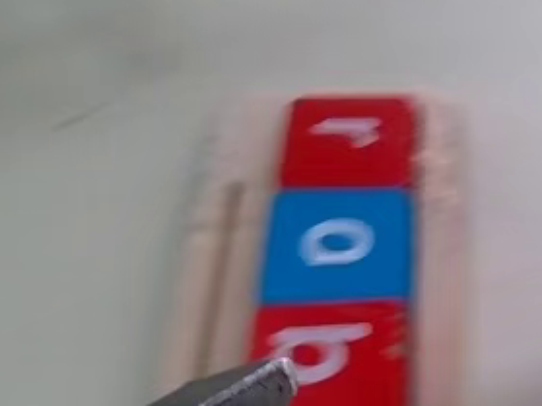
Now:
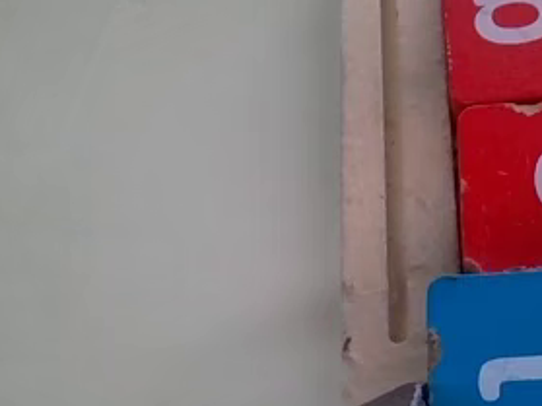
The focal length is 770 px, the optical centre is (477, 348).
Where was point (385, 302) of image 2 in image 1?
out of view
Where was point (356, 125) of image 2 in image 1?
out of view
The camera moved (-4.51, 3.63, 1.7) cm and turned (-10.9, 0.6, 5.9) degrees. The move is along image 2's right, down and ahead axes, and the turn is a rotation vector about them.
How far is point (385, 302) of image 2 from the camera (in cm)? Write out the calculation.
Same point in image 1: out of view, so can't triangulate
Depth ≈ 11.4 cm
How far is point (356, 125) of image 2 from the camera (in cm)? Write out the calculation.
Same point in image 1: out of view, so can't triangulate
Depth ≈ 12.6 cm
